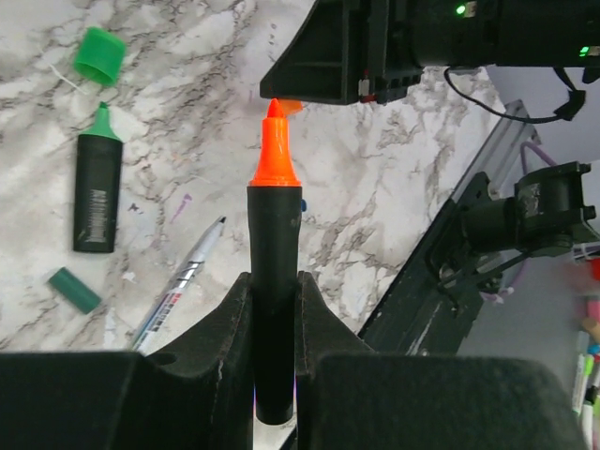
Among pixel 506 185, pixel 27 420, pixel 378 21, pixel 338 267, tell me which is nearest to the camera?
pixel 27 420

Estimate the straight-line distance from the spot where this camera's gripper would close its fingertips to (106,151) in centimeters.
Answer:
16.9

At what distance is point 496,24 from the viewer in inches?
8.17

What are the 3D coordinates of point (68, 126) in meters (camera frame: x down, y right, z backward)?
(-0.064, -0.149, -0.259)

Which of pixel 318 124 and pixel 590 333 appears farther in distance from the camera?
pixel 590 333

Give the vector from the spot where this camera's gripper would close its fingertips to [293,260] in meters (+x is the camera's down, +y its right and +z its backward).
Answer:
(-0.010, 0.006, 0.026)

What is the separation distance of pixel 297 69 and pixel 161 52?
0.110 m

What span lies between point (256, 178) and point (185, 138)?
20.8cm

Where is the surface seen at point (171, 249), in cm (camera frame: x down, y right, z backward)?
(1.8, -9.1, -28.6)

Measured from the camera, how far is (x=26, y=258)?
233mm

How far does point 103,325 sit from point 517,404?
0.869 ft

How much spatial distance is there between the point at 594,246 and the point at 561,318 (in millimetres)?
171

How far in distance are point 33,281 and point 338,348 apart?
0.223 meters

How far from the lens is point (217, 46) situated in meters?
0.341

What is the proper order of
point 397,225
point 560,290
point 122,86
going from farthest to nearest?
point 560,290
point 397,225
point 122,86

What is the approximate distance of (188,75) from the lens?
31.9 centimetres

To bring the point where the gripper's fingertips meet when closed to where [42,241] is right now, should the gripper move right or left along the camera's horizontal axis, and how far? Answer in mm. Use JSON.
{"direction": "left", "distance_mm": 145}

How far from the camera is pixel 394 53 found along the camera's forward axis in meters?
0.238

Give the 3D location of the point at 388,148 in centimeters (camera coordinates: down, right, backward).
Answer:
(-8.6, 10.0, -45.8)

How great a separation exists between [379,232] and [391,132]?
0.124 metres

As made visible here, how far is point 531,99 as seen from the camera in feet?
2.229

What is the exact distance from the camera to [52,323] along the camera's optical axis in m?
0.235

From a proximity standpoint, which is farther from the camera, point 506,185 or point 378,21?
point 506,185

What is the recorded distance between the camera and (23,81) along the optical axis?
24.8 cm

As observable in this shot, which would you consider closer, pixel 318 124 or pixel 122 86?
pixel 122 86

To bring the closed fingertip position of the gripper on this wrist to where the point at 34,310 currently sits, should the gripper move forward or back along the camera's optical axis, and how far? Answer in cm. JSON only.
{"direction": "forward", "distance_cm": 8.2}

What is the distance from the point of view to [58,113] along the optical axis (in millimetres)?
257
